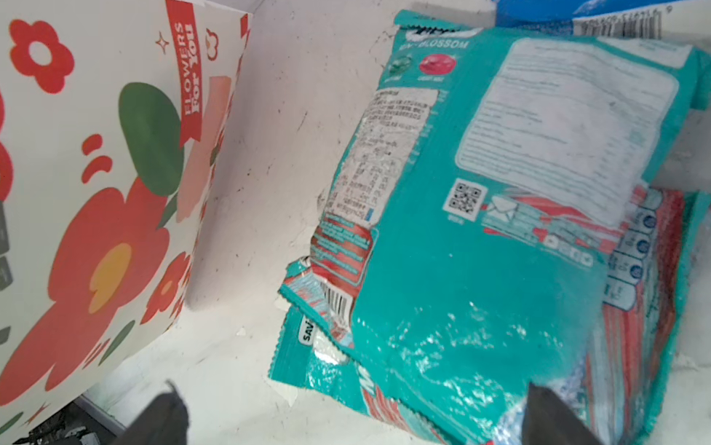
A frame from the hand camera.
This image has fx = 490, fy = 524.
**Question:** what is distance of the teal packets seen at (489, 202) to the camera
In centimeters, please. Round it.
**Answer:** 17 cm

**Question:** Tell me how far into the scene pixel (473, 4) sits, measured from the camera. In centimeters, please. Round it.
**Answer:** 23 cm

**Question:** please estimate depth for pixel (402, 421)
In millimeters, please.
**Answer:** 219 mm

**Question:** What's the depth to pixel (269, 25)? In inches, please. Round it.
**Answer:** 12 in

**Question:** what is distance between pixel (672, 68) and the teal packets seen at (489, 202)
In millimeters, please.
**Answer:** 75 mm

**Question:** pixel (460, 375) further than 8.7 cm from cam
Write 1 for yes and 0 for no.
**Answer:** 1

